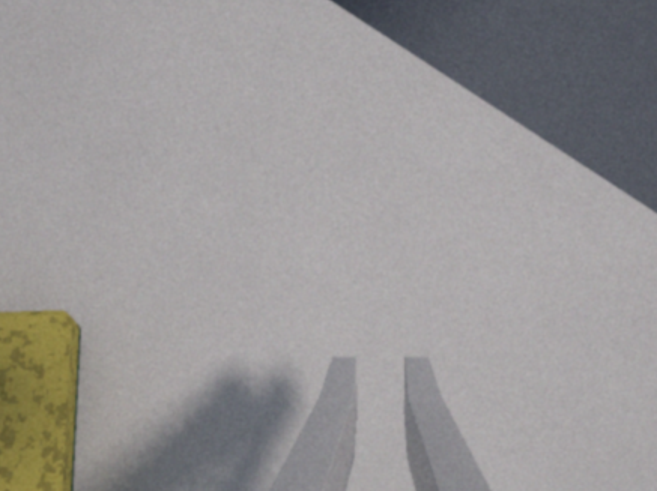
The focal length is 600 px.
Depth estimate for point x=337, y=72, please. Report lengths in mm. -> 291 mm
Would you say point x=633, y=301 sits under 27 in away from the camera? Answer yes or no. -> yes
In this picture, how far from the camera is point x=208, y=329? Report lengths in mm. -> 246 mm
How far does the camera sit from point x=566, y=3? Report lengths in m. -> 1.194 m
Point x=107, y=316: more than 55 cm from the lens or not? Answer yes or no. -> no
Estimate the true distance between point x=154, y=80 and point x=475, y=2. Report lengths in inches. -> 40.1 in
